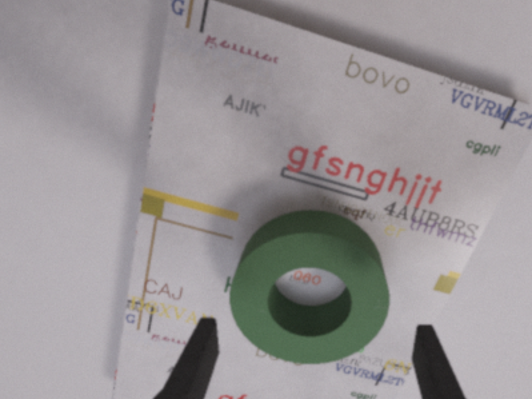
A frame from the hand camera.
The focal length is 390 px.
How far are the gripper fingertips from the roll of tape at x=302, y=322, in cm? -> 4.0 centimeters in a straight line.
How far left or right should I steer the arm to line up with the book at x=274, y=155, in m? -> 0.016 meters to the left to line up with the book at x=274, y=155.
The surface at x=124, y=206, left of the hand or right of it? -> Looks like left.
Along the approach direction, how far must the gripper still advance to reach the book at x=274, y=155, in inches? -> Close to 1.8 inches.
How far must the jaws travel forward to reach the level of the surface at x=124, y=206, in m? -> Approx. 0.057 meters.
